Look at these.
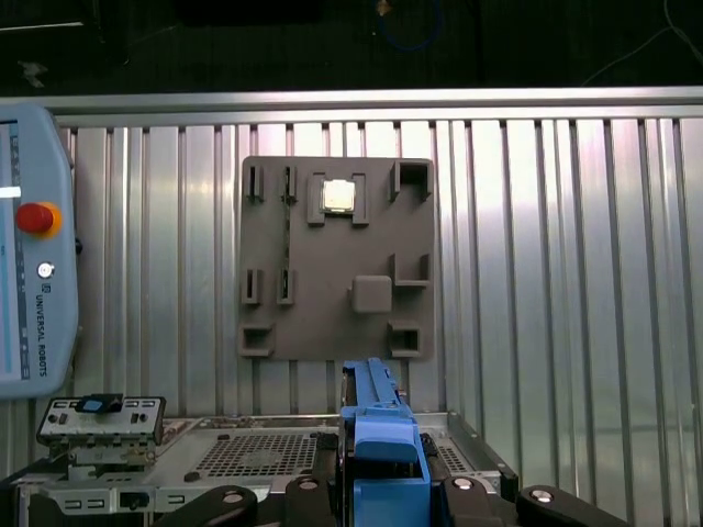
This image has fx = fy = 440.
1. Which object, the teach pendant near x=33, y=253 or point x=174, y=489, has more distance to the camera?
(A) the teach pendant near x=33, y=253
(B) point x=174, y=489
A
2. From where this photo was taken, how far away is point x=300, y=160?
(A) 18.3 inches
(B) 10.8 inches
A
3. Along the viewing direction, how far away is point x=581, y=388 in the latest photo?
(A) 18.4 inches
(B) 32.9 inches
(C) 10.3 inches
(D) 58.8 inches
A
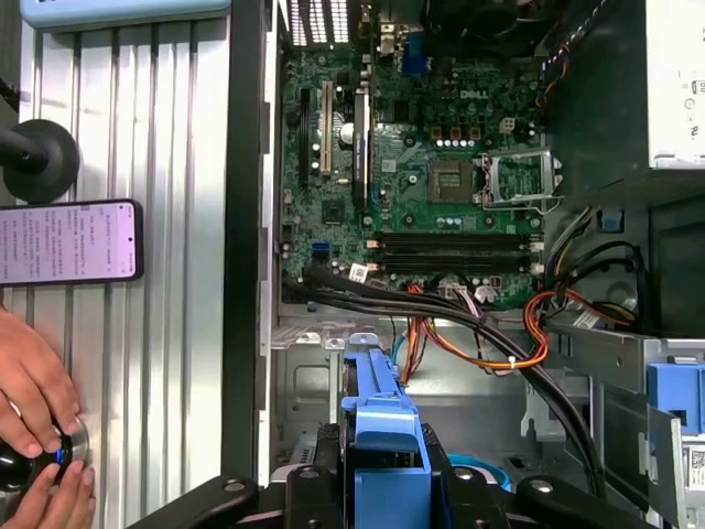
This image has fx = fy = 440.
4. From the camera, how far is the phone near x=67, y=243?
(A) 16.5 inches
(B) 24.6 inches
A
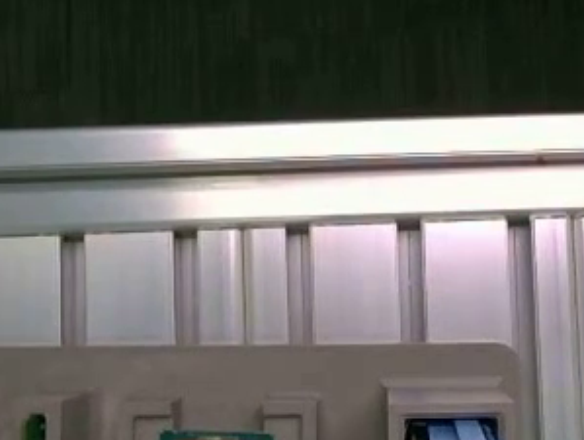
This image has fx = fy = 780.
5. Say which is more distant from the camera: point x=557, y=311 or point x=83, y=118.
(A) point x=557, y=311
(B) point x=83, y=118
B
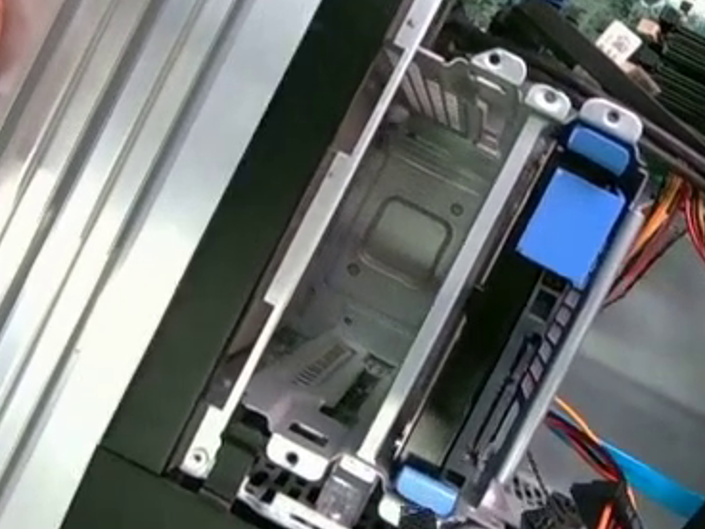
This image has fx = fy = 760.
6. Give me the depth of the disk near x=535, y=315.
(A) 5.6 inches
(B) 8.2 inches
B
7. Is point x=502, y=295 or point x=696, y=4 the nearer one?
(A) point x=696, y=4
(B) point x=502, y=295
B
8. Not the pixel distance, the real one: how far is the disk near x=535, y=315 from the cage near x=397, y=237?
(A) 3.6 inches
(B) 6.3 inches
B
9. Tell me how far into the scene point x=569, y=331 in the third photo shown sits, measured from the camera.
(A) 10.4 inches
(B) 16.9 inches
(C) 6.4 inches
A
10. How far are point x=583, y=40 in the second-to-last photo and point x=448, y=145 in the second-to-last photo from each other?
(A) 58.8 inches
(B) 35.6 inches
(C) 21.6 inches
B
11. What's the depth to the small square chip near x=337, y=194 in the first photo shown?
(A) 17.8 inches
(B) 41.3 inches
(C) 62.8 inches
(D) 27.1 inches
A
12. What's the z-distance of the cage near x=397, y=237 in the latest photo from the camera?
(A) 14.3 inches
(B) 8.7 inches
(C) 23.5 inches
A
